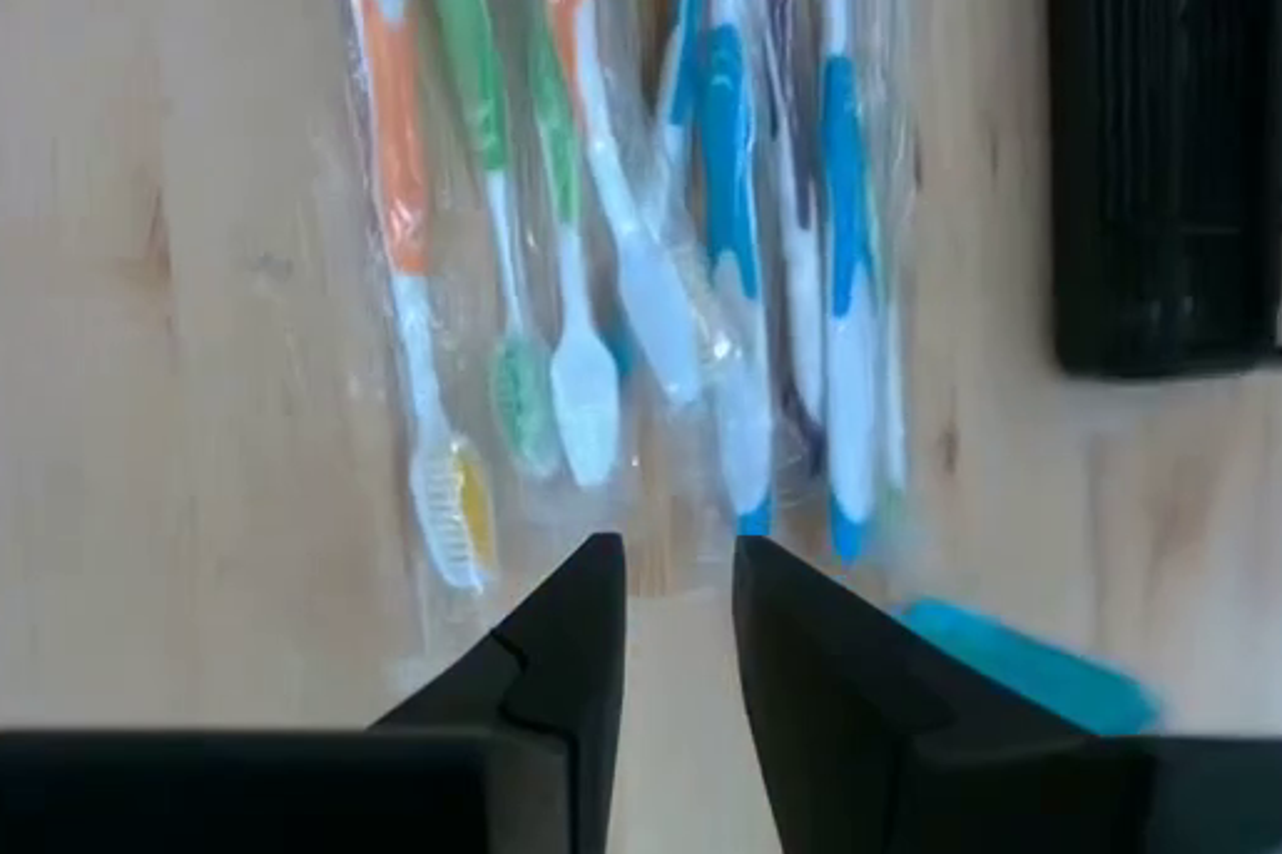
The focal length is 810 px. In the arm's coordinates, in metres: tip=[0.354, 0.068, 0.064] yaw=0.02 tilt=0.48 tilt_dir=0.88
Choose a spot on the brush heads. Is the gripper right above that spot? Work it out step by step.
Brush heads: pixel (581, 427)
Going straight down, the gripper lands at: (537, 510)
Error right in the image ≈ 0.009 m
Error up in the image ≈ 0.019 m
Image right, in the arm's axes = (cos(yaw), sin(yaw)) = (cos(0.02), sin(0.02)) = (1.000, 0.020)
Image up, in the arm's axes = (-sin(yaw), cos(yaw)) = (-0.020, 1.000)
Move = error right × image right + error up × image up = 0.009 × (1.000, 0.020) + 0.019 × (-0.020, 1.000) = (0.009, 0.019) m
Target = tip + move = (0.354, 0.068) + (0.009, 0.019) = (0.363, 0.087) m
Distance to move = √(0.009² + 0.019²) = 0.021 m
Lined up (within 0.02 m)? 0.021 ≥ 0.02, so no
